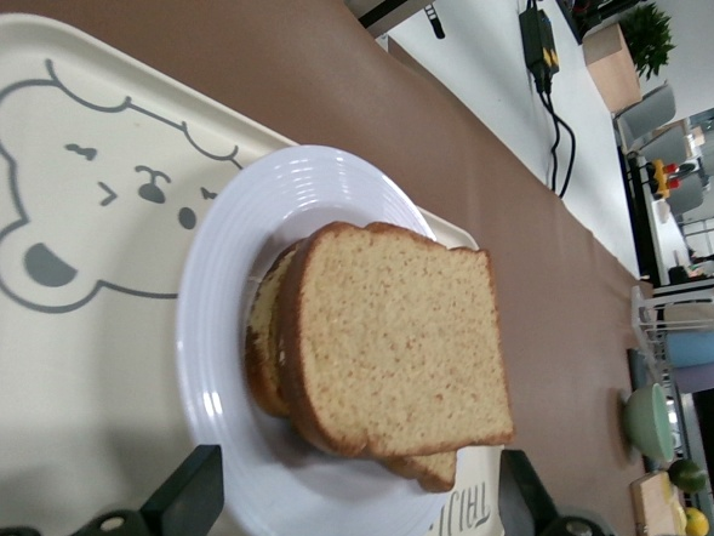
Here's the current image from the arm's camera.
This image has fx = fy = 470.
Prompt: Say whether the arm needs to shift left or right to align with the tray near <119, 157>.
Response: left

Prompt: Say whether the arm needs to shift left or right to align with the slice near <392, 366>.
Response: right

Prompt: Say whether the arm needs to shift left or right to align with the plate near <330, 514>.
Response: left

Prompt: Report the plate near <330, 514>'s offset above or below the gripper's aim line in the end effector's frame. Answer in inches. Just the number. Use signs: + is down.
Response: 1.8

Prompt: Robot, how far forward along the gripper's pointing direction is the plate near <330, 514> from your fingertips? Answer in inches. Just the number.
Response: 2.1

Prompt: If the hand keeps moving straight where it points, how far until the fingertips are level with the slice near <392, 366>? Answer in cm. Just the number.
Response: 5.4

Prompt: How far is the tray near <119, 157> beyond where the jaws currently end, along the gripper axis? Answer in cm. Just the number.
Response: 4.7

